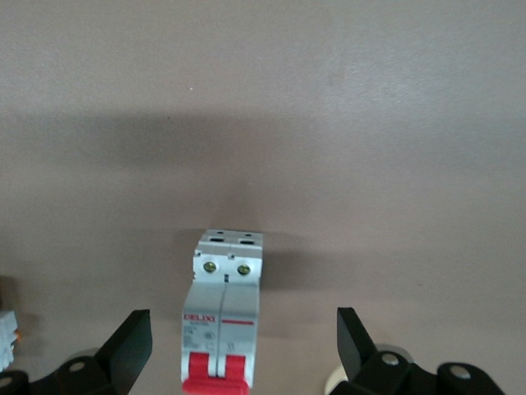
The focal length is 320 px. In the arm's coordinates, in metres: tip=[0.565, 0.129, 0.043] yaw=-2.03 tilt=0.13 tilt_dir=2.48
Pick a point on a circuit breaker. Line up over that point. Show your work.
Circuit breaker: at (220, 321)
Going straight down, the gripper lands at: (244, 314)
Error right in the image ≈ -0.010 m
Error up in the image ≈ 0.006 m (measured parallel to the ground, though from here the point appears below the landing spot)
Image right, in the arm's axes = (cos(yaw), sin(yaw)) = (cos(-2.03), sin(-2.03)) = (-0.443, -0.896)
Image up, in the arm's axes = (-sin(yaw), cos(yaw)) = (0.896, -0.443)
Move = error right × image right + error up × image up = -0.010 × (-0.443, -0.896) + 0.006 × (0.896, -0.443) = (0.010, 0.006) m
New position = tip + move = (0.565, 0.129) + (0.010, 0.006) = (0.575, 0.135) m
Length of the move = √(0.010² + 0.006²) = 0.012 m
Lined up before the move (within 0.02 m)? 0.012 < 0.02, so yes
